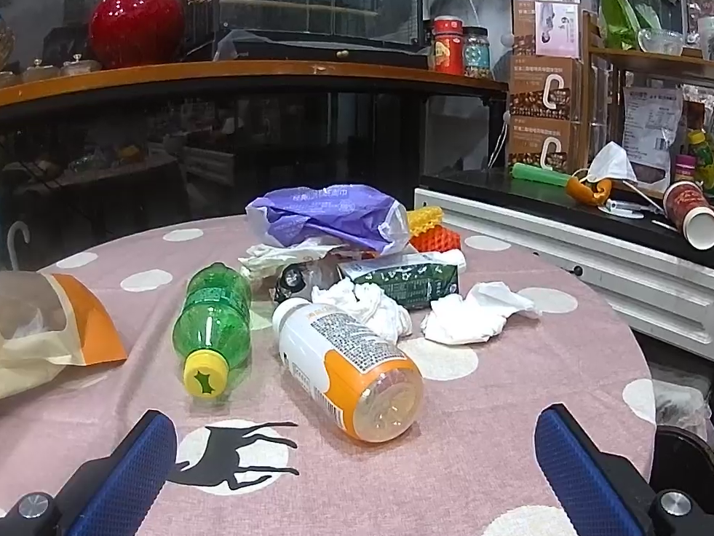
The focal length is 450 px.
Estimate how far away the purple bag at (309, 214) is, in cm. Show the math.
Physical span: about 16.6 cm
Endpoints: (245, 209), (407, 223)
Span in the image = sqrt((407 - 245)^2 + (223 - 209)^2) = 163 px
Distance = focal length * physical span / span in the image = 450 * 16.6 / 163 = 45.8 cm
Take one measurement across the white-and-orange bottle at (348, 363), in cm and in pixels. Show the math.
Physical span: about 5.7 cm
Endpoints: (312, 398), (378, 335)
Span in the image = sqrt((378 - 312)^2 + (398 - 335)^2) = 91 px
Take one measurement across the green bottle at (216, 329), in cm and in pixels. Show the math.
Physical span: about 6.0 cm
Endpoints: (172, 329), (250, 329)
Span in the image = 250 - 172 = 78 px
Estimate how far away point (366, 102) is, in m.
1.588
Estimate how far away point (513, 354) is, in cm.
37.1
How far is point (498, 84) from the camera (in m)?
1.118
